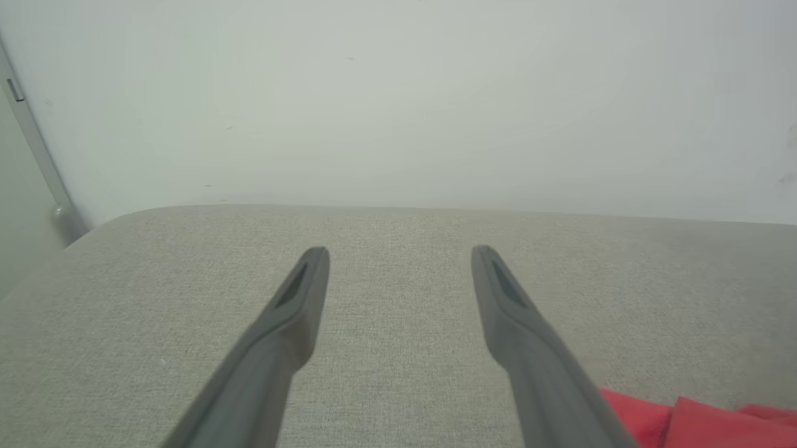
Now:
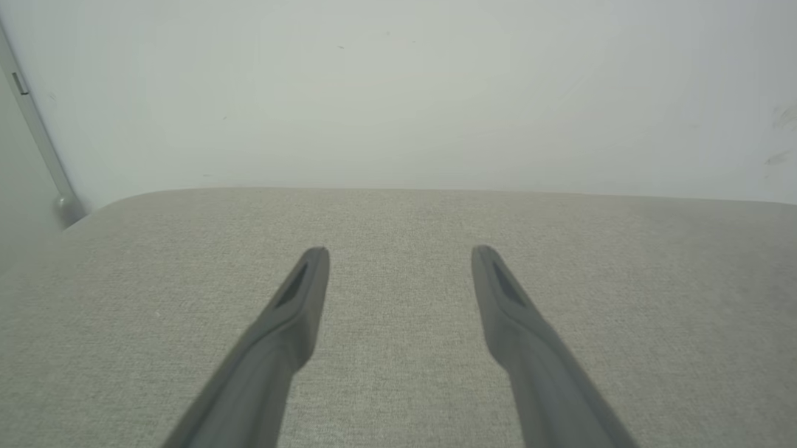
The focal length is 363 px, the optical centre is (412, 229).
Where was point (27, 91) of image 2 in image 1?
[23, 98]
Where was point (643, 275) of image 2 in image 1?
[651, 296]
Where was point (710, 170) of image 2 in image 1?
[713, 177]
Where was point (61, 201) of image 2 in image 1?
[58, 210]
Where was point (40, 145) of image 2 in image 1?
[36, 151]
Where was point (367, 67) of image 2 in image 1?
[369, 74]
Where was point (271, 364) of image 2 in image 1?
on the gripper
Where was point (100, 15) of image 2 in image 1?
[96, 20]
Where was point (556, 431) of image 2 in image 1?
on the gripper
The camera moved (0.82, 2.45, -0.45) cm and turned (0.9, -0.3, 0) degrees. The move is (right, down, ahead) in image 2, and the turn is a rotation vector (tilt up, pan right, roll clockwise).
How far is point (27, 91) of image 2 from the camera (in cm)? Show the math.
Match in image 1: (23, 98)
Lens distortion: too large to triangulate
Depth ≈ 60.5 cm
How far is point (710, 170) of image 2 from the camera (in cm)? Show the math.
Match in image 1: (713, 177)
Lens distortion: too large to triangulate
Depth ≈ 70.6 cm
